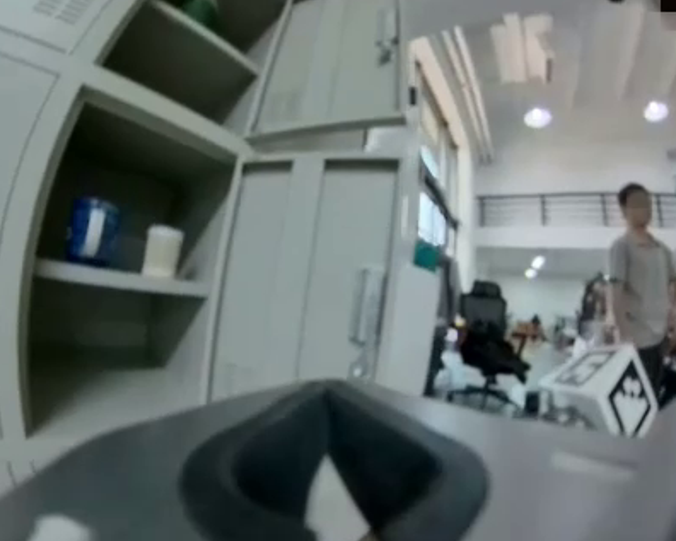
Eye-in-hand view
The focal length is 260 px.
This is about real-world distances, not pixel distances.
The vector from the point at <485, 75> to the point at <483, 289> has a length of 4.1 metres.
In this image, the depth of the point at <461, 40> is roughly 2.8 metres.
The real-world distance between the point at <461, 40> and the point at <550, 275> is approximately 5.3 metres.
Measured from the camera, the point at <483, 289> sits behind the point at <297, 127> by 2.1 metres.
Looking through the camera, the point at <466, 140> is about 5.1 metres away.
The straight-line distance between the point at <466, 140> and the point at <453, 77> is 1.8 metres.
